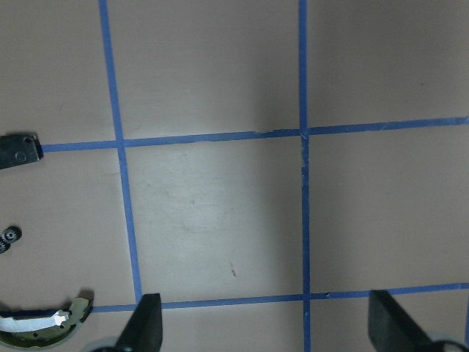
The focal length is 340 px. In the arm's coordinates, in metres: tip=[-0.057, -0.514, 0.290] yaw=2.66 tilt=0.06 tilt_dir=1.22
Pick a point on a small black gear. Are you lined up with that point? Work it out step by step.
Small black gear: at (10, 235)
Where the gripper would land: (245, 182)
Error right in the image ≈ -0.322 m
Error up in the image ≈ -0.066 m
Image right, in the arm's axes = (cos(yaw), sin(yaw)) = (cos(2.66), sin(2.66)) = (-0.886, 0.463)
Image up, in the arm's axes = (-sin(yaw), cos(yaw)) = (-0.463, -0.886)
Move = error right × image right + error up × image up = -0.322 × (-0.886, 0.463) + (-0.066) × (-0.463, -0.886) = (0.316, -0.091) m
Target = tip + move = (-0.057, -0.514) + (0.316, -0.091) = (0.259, -0.605) m
Distance to move = √(0.316² + (-0.091)²) = 0.329 m
Lined up (within 0.02 m)? 0.329 ≥ 0.02, so no
